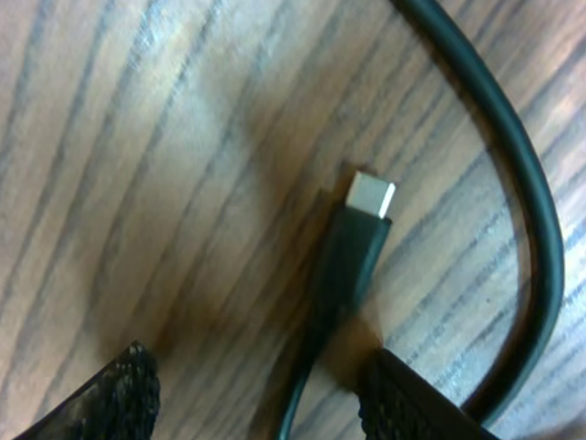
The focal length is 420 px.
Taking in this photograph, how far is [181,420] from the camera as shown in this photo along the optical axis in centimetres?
10.4

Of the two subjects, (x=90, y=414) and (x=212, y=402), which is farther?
(x=212, y=402)

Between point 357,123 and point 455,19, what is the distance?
25 millimetres

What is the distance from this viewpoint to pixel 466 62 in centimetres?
7.7

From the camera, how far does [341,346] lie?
0.097m

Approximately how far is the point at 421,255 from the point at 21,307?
94 millimetres

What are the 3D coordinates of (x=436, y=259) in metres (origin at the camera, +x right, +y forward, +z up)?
(0.030, 0.091, -0.008)

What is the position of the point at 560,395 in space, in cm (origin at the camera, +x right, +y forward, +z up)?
(6.1, 9.9, -4.0)

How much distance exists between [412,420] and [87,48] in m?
0.091

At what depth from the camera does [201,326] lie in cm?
9.6

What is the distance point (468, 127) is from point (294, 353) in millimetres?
62

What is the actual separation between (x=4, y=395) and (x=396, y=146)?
114 mm

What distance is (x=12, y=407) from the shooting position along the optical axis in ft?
0.340

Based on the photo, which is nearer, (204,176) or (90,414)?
(90,414)

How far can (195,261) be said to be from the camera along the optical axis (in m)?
0.092

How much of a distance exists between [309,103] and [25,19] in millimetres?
59

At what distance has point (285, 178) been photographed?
0.087 meters

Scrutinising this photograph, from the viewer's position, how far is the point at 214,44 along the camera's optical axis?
0.080 meters

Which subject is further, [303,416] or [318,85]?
[303,416]

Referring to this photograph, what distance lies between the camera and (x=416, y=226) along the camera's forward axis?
0.089m

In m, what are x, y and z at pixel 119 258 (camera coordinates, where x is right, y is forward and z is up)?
(-0.039, 0.092, -0.009)
